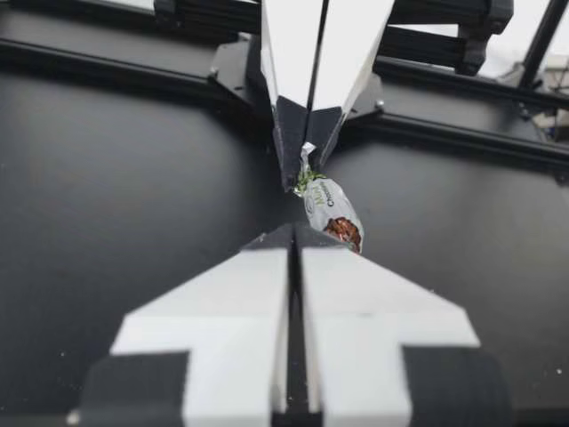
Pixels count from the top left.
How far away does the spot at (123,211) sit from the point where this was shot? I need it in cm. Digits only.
45.3
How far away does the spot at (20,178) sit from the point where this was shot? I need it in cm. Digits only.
46.2
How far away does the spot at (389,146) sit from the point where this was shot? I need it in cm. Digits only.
61.1
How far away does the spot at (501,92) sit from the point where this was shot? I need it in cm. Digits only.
77.2
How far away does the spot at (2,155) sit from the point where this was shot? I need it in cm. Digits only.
48.2
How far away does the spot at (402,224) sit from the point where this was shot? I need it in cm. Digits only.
50.4
